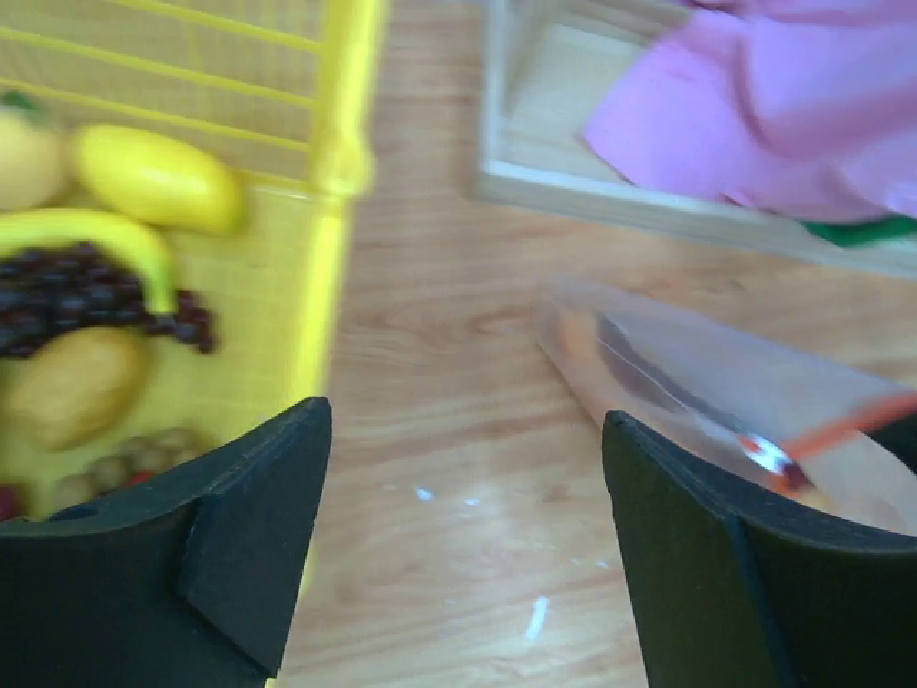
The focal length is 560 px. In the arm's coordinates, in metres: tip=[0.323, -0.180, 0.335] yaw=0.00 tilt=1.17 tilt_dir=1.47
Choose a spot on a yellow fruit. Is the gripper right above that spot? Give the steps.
Yellow fruit: at (158, 178)
Where the gripper would land: (378, 479)
Offset right in the picture ≈ -0.178 m
Offset up in the picture ≈ 0.203 m
Picture right, in the arm's axes = (cos(yaw), sin(yaw)) = (cos(0.00), sin(0.00)) = (1.000, 0.000)
Picture up, in the arm's axes = (-sin(yaw), cos(yaw)) = (0.000, 1.000)
Move = offset right · picture right + offset up · picture up = -0.178 · (1.000, 0.000) + 0.203 · (0.000, 1.000) = (-0.178, 0.203) m
New position = tip + move = (0.323, -0.180) + (-0.178, 0.203) = (0.145, 0.023) m
Length of the move = √((-0.178)² + 0.203²) = 0.270 m
Lined up (within 0.02 m)? 0.270 ≥ 0.02, so no
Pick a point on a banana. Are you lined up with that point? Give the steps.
Banana: at (79, 234)
Where the gripper would land: (378, 479)
Offset right in the picture ≈ -0.229 m
Offset up in the picture ≈ 0.160 m
Picture right, in the arm's axes = (cos(yaw), sin(yaw)) = (cos(0.00), sin(0.00)) = (1.000, 0.000)
Picture up, in the arm's axes = (-sin(yaw), cos(yaw)) = (0.000, 1.000)
Move = offset right · picture right + offset up · picture up = -0.229 · (1.000, 0.000) + 0.160 · (0.000, 1.000) = (-0.229, 0.160) m
New position = tip + move = (0.323, -0.180) + (-0.229, 0.160) = (0.094, -0.020) m
Length of the move = √((-0.229)² + 0.160²) = 0.279 m
Lined up (within 0.02 m)? 0.279 ≥ 0.02, so no
